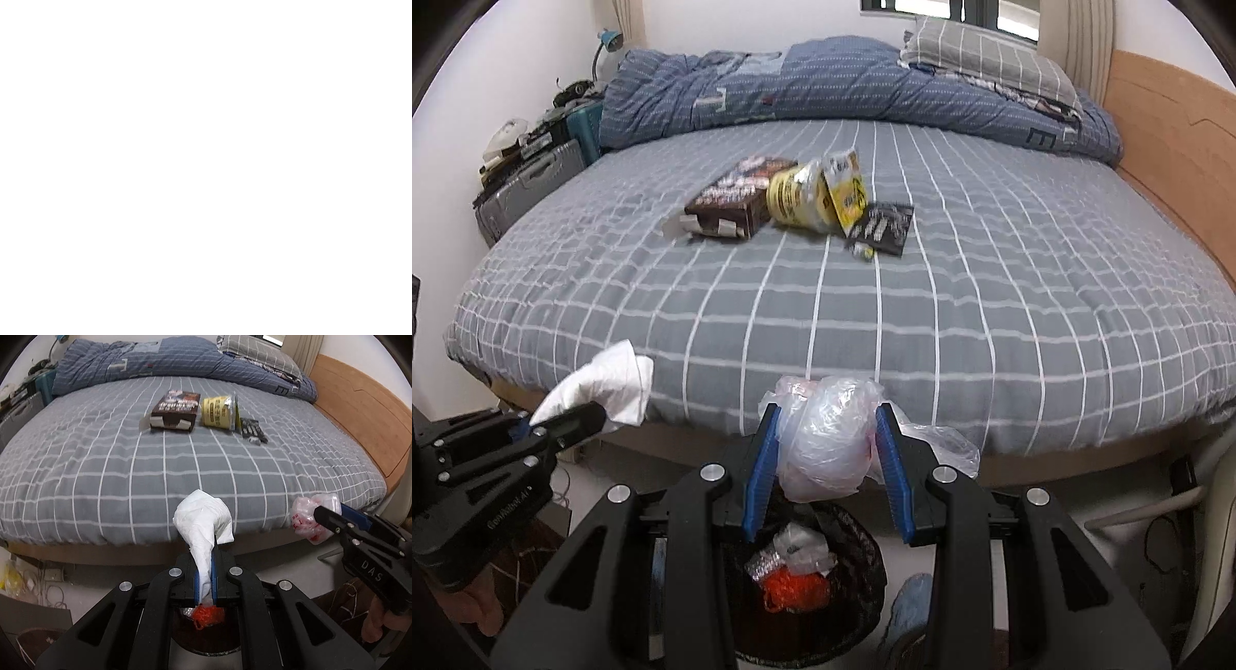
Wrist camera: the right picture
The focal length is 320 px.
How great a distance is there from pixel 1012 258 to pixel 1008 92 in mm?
886

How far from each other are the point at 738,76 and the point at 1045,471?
126.3 centimetres

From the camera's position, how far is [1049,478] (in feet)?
1.228

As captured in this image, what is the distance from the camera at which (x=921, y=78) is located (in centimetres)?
70.7

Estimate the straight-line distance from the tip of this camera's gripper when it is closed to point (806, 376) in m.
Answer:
0.099

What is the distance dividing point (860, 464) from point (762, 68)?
111.2 centimetres

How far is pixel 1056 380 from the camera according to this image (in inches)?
8.51

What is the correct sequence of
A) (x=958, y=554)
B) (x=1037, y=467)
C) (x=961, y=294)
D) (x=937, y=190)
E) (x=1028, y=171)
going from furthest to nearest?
(x=1028, y=171) → (x=937, y=190) → (x=1037, y=467) → (x=961, y=294) → (x=958, y=554)

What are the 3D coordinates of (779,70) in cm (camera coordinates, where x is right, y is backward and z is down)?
(-16.0, -72.1, -82.2)

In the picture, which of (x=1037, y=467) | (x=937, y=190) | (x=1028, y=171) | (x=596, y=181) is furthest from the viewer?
(x=596, y=181)

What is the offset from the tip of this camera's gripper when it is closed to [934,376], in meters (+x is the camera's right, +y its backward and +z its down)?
(0.076, -0.096, -0.006)

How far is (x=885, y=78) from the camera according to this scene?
708mm

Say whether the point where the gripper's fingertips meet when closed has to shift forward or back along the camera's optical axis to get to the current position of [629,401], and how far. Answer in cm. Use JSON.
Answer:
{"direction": "forward", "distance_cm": 2.7}

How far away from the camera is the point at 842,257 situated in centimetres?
30.3

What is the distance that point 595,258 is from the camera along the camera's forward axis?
1.066 feet

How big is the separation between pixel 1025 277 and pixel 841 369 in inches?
9.04

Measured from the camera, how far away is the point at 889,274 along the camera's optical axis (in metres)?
0.279

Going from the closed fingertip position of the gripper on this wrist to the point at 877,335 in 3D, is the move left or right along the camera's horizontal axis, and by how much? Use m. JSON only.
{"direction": "right", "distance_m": 0.033}

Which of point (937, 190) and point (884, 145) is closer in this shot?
point (937, 190)

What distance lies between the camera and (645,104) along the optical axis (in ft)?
2.416

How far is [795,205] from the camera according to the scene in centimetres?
31.0

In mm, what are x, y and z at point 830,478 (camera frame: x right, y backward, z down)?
(0, -104, 50)

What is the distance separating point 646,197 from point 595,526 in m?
0.575

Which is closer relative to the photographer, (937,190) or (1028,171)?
(937,190)

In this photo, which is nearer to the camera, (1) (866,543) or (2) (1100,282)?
(2) (1100,282)

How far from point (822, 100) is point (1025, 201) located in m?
0.697

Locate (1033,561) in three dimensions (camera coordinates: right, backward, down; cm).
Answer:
(4.2, -4.3, 4.6)
